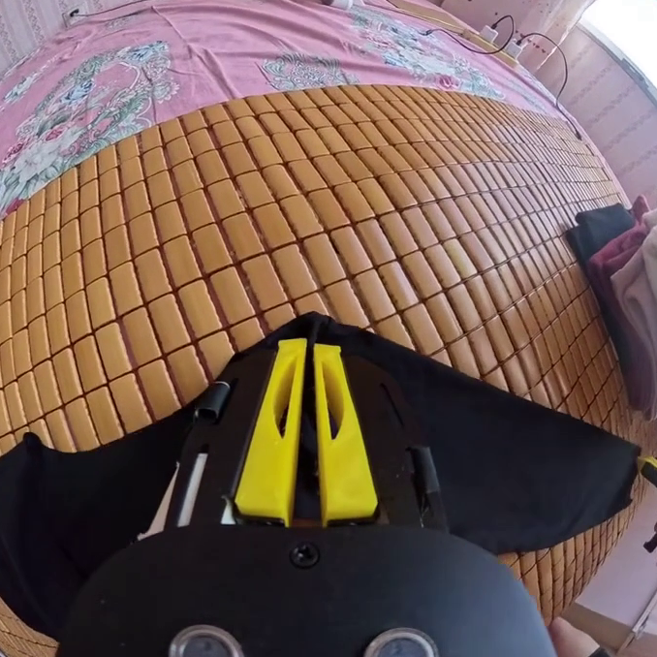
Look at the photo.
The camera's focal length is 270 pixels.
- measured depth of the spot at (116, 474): 0.134 m
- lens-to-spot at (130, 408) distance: 0.145 m
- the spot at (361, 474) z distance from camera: 0.067 m
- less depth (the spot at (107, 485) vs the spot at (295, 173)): The spot at (107, 485)
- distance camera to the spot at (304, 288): 0.185 m
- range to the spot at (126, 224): 0.172 m
